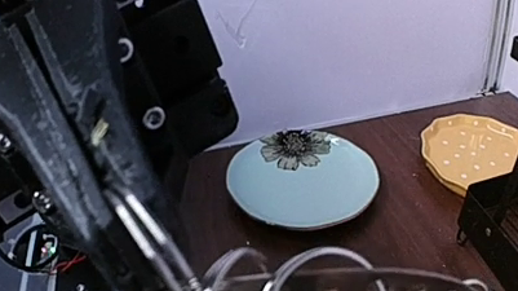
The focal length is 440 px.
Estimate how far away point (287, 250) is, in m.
0.484
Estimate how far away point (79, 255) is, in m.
0.497
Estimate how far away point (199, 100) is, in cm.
14.0
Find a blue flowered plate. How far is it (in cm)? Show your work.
Position in the image: (302, 180)
Edges: (227, 180), (379, 180)
Size in pixels = 379 - 227 = 152 px
Real size ≈ 19.6 cm
Distance = focal length · real size / size in pixels = 440 · 19.6 / 152 = 56.7 cm
